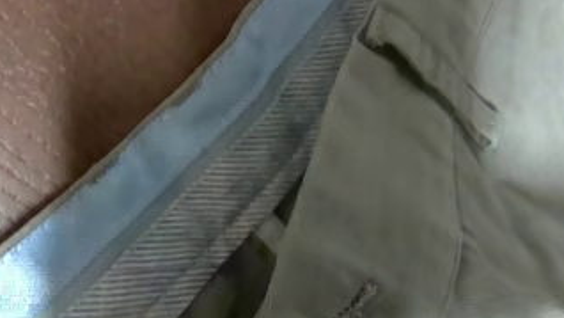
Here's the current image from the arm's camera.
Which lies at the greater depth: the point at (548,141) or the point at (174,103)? point at (548,141)
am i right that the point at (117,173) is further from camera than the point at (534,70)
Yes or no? no
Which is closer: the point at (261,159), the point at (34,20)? point at (34,20)
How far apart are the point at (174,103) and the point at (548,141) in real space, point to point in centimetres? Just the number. 13.2
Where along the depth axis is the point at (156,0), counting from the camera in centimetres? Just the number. 14.8
